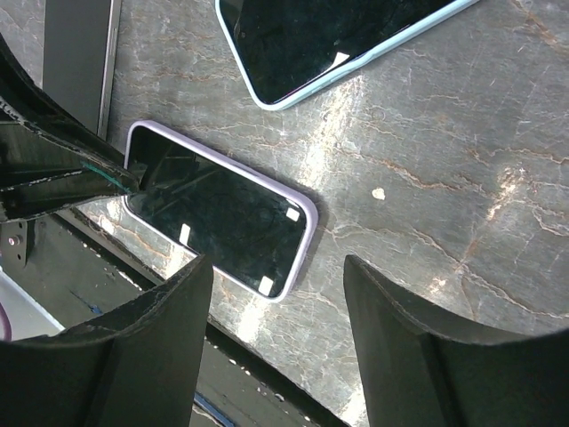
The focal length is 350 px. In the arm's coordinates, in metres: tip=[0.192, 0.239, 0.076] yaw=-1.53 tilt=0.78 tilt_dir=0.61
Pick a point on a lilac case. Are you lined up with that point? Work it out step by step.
Lilac case: at (299, 199)
Where the gripper would land, going straight down: (330, 226)
Gap right in the picture ≈ -0.015 m
Gap up in the picture ≈ 0.018 m
Picture right, in the arm's axes = (cos(yaw), sin(yaw)) = (cos(-1.53), sin(-1.53)) = (0.041, -0.999)
Picture up, in the arm's axes = (-sin(yaw), cos(yaw)) = (0.999, 0.041)
Move = gap right × picture right + gap up × picture up = -0.015 × (0.041, -0.999) + 0.018 × (0.999, 0.041) = (0.017, 0.016) m
Goal = tip + move = (0.192, 0.239) + (0.017, 0.016) = (0.209, 0.255) m
Distance to move = √(0.017² + 0.016²) = 0.023 m
Lined up (within 0.02 m)? 0.023 ≥ 0.02, so no
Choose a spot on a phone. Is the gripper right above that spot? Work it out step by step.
Phone: at (214, 206)
Where the gripper would land, going straight down: (330, 226)
Gap right in the picture ≈ -0.077 m
Gap up in the picture ≈ 0.007 m
Picture right, in the arm's axes = (cos(yaw), sin(yaw)) = (cos(-1.53), sin(-1.53)) = (0.041, -0.999)
Picture up, in the arm's axes = (-sin(yaw), cos(yaw)) = (0.999, 0.041)
Move = gap right × picture right + gap up × picture up = -0.077 × (0.041, -0.999) + 0.007 × (0.999, 0.041) = (0.004, 0.077) m
Goal = tip + move = (0.192, 0.239) + (0.004, 0.077) = (0.196, 0.316) m
Distance to move = √(0.004² + 0.077²) = 0.077 m
Lined up (within 0.02 m)? 0.077 ≥ 0.02, so no
